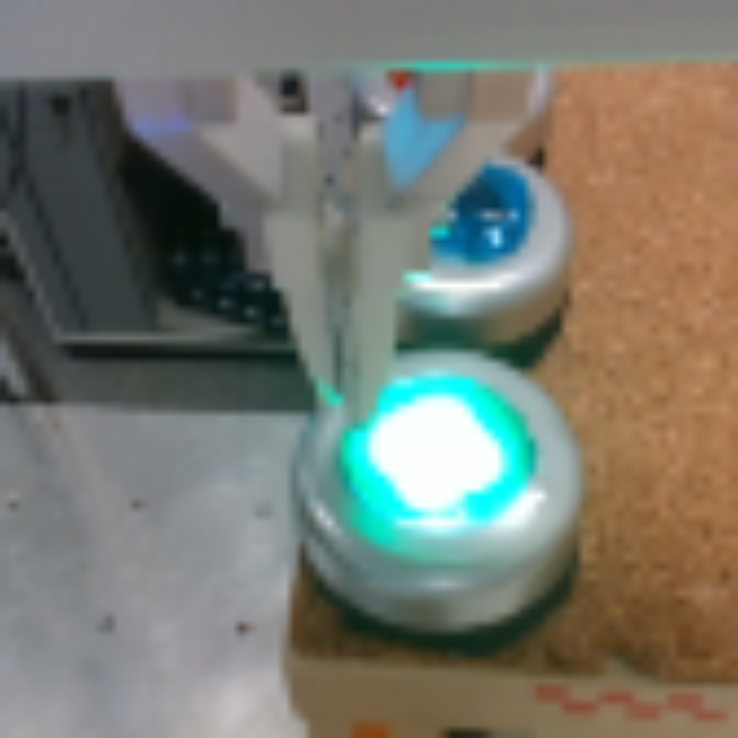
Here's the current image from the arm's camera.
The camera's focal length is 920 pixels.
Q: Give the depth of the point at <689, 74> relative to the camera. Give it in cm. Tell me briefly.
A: Close to 36.6 centimeters.
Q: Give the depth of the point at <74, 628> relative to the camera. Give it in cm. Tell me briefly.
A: Close to 68.7 centimeters.
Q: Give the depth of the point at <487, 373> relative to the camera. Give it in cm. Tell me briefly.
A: Close to 22.8 centimeters.
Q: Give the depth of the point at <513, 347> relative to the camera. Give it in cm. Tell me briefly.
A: Close to 26.4 centimeters.
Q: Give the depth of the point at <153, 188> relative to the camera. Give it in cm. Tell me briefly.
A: Close to 181.8 centimeters.
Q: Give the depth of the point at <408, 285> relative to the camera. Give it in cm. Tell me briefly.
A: Close to 24.7 centimeters.
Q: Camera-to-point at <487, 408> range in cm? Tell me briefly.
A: It's about 21.8 centimeters away.
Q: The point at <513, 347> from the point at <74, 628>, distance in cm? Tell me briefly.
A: ~53.6 centimeters
